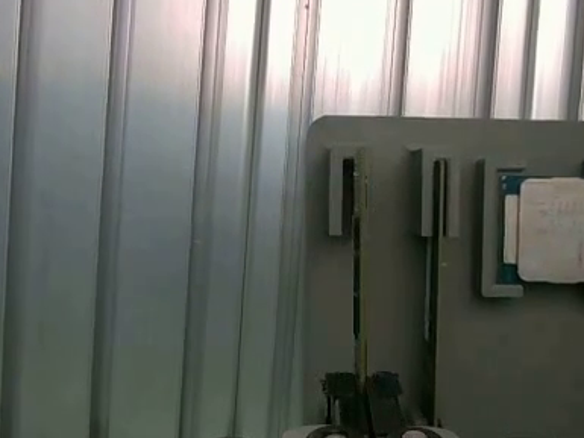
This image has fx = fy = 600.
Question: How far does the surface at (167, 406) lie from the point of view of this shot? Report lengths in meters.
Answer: 0.268

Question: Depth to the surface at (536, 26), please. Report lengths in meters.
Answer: 0.257

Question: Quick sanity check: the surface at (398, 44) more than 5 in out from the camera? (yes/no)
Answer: Yes

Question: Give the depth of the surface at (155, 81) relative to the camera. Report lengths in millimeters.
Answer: 262

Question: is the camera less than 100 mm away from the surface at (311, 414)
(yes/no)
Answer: No

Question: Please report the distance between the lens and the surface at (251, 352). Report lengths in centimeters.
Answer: 26.6

